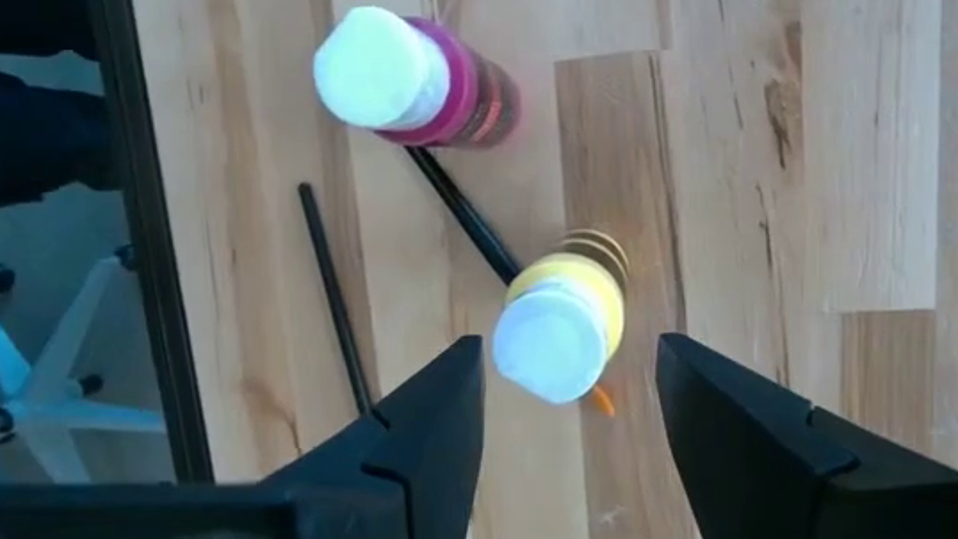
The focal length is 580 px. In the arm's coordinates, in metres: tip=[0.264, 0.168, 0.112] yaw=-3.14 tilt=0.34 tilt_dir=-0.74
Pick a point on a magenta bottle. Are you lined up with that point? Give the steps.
Magenta bottle: at (412, 82)
Going straight down, the gripper lands at: (600, 321)
Gap right in the image ≈ -0.043 m
Gap up in the image ≈ 0.055 m
Image right, in the arm's axes = (cos(yaw), sin(yaw)) = (cos(-3.14), sin(-3.14)) = (-1.000, -0.002)
Image up, in the arm's axes = (-sin(yaw), cos(yaw)) = (0.002, -1.000)
Move = gap right × image right + gap up × image up = -0.043 × (-1.000, -0.002) + 0.055 × (0.002, -1.000) = (0.043, -0.055) m
Target = tip + move = (0.264, 0.168) + (0.043, -0.055) = (0.307, 0.113) m
Distance to move = √(0.043² + (-0.055)²) = 0.070 m
Lined up (within 0.02 m)? 0.070 ≥ 0.02, so no
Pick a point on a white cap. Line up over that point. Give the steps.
White cap: at (551, 322)
Going straight down, the gripper lands at: (600, 321)
Gap right in the image ≈ -0.011 m
Gap up in the image ≈ 0.000 m
Image right, in the arm's axes = (cos(yaw), sin(yaw)) = (cos(-3.14), sin(-3.14)) = (-1.000, -0.002)
Image up, in the arm's axes = (-sin(yaw), cos(yaw)) = (0.002, -1.000)
Move = gap right × image right + gap up × image up = -0.011 × (-1.000, -0.002) + 0.000 × (0.002, -1.000) = (0.011, 0.000) m
Target = tip + move = (0.264, 0.168) + (0.011, 0.000) = (0.275, 0.168) m
Distance to move = √(0.011² + 0.000²) = 0.011 m
Already lined up (within 0.02 m)? 0.011 < 0.02, so yes
